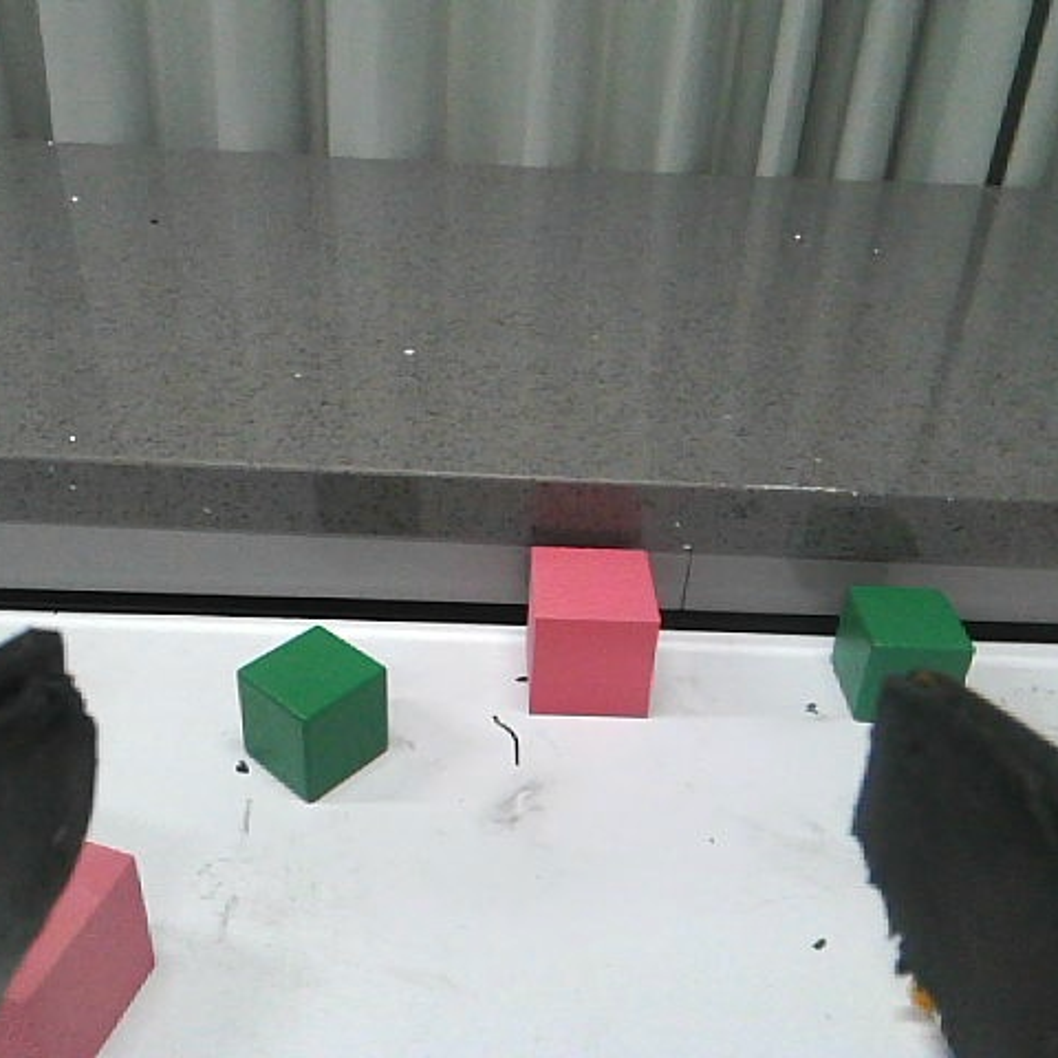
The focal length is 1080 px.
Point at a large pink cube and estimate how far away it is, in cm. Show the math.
Pixel: (591, 644)
Endpoints: (590, 715), (595, 550)
Span in the image = sqrt((595 - 590)^2 + (715 - 550)^2) = 165 px
Real span: about 8.2 cm
Depth = focal length * real span / span in the image = 1080 * 8.2 / 165 = 53.7 cm
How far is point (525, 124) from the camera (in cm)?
108.2
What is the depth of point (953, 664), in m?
0.518
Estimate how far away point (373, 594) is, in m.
0.595
